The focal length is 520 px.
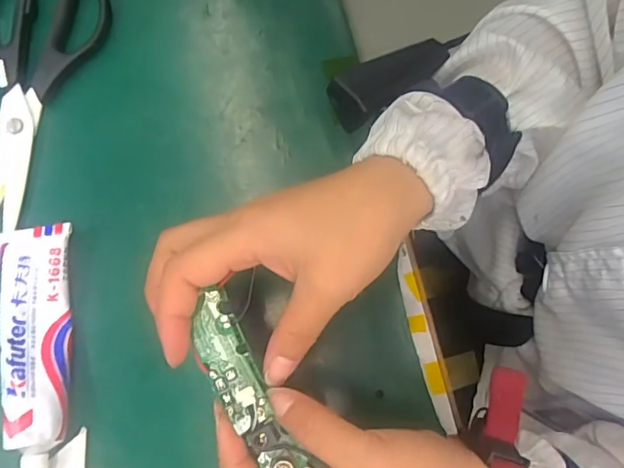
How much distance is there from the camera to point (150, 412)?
13.01 inches

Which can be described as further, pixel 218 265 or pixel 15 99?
pixel 15 99

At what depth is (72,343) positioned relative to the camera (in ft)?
1.09

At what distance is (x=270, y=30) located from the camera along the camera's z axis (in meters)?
0.38

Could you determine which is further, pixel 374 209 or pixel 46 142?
pixel 46 142

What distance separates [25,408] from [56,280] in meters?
0.08

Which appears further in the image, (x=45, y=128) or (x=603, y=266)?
(x=45, y=128)

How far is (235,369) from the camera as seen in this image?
242 mm

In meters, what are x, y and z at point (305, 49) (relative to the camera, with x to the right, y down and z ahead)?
(-0.004, -0.130, 0.369)

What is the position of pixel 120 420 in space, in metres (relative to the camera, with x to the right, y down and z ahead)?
(-0.119, 0.116, 0.328)

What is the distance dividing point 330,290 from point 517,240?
0.784 ft

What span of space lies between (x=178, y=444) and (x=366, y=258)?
18.5cm

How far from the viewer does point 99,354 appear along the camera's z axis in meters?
0.34

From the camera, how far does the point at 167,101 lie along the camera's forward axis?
0.37 metres

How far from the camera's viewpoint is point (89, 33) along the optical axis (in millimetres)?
376

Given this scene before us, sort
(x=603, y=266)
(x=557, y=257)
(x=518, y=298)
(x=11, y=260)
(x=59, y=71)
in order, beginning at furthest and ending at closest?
(x=518, y=298) > (x=59, y=71) > (x=11, y=260) > (x=557, y=257) > (x=603, y=266)

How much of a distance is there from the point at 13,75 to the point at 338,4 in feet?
0.75

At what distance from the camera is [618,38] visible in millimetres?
282

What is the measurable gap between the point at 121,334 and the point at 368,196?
200 millimetres

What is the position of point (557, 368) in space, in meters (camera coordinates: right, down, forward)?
(0.149, 0.081, 0.309)

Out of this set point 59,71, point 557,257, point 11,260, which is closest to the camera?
point 557,257

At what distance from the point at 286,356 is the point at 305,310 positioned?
0.03 meters

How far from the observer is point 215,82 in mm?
369
